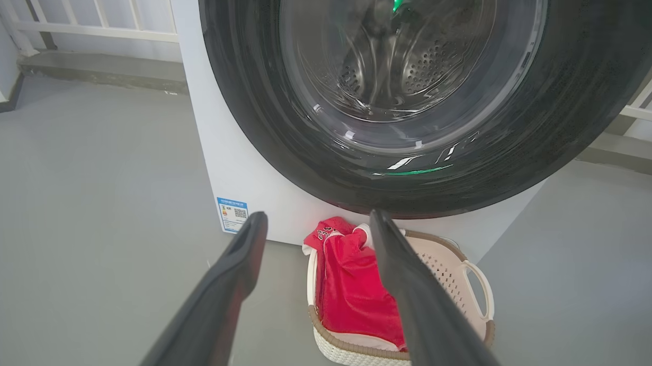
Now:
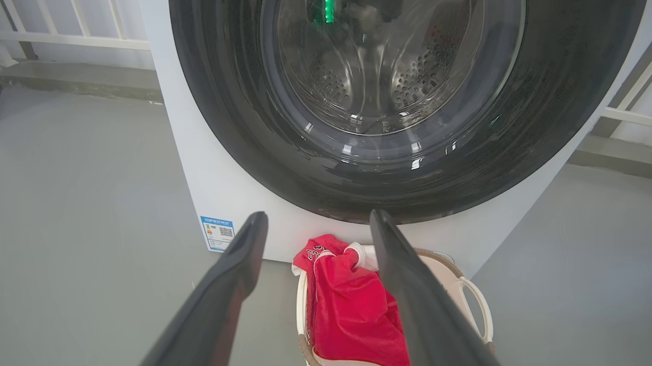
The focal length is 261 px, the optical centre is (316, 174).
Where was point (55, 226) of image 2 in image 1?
[78, 206]
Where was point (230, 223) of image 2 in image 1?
[245, 204]
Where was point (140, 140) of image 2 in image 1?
[156, 128]
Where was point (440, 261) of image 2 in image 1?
[445, 245]
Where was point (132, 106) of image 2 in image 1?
[149, 95]
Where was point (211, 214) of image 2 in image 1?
[227, 196]
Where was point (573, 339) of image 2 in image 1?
[574, 327]
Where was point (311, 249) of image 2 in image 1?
[321, 230]
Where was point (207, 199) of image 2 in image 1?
[225, 183]
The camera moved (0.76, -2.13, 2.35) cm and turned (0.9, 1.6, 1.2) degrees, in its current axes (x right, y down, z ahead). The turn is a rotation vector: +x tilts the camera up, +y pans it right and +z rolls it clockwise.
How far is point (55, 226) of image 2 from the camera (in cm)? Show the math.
Same point in image 1: (78, 206)
Lens distortion: too large to triangulate
Estimated depth ≈ 60.4 cm
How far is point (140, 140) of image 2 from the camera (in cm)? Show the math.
Same point in image 1: (156, 128)
Lens distortion: small
With the camera's turn undone = (156, 128) rotated by (-0.9, -1.6, -1.2) degrees = (145, 135)
Shift in x = 145 − 140 = 5 px, too small to triangulate
Estimated depth ≈ 87.1 cm
